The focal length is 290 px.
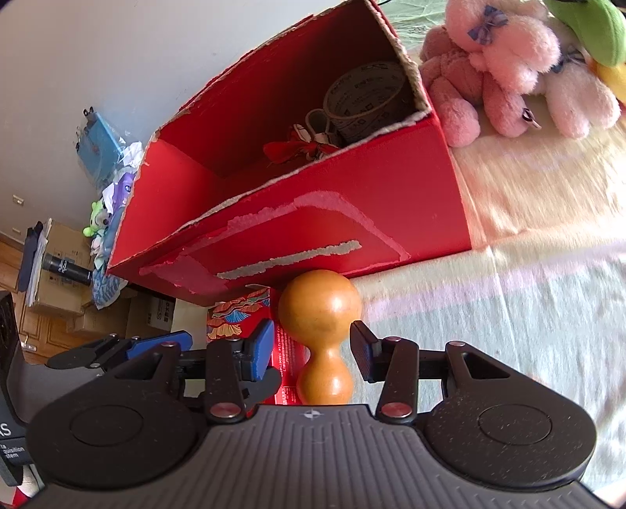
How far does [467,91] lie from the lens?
0.20 meters

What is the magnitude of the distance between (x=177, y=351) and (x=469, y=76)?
0.28m

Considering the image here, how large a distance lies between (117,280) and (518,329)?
0.77 metres

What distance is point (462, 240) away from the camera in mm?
177

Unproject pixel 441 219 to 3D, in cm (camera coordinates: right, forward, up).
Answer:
(7.2, 15.3, 2.0)

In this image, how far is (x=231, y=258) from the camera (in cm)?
19.5

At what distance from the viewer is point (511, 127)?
177mm

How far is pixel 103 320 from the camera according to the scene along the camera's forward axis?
100.9cm

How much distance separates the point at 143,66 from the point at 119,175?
13.82 inches

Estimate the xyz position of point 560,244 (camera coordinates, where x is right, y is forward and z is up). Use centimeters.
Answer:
(17.0, 14.9, 0.7)

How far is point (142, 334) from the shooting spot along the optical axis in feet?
3.79

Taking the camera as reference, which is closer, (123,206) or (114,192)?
(123,206)

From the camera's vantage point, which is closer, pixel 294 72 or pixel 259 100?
pixel 294 72

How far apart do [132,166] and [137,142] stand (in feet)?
0.26

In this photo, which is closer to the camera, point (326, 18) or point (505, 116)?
point (505, 116)

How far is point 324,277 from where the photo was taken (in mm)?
197

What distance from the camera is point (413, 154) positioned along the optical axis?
108mm
